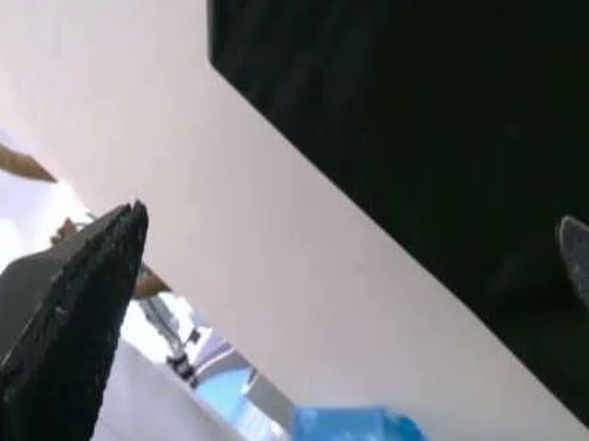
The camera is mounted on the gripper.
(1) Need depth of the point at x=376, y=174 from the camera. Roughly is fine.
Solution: 34 centimetres
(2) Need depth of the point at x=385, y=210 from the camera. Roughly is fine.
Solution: 35 centimetres
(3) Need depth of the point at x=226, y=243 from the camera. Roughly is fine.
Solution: 60 centimetres
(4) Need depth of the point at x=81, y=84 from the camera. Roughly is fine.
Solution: 58 centimetres
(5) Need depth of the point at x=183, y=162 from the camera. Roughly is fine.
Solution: 56 centimetres
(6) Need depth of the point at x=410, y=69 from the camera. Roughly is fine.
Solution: 31 centimetres
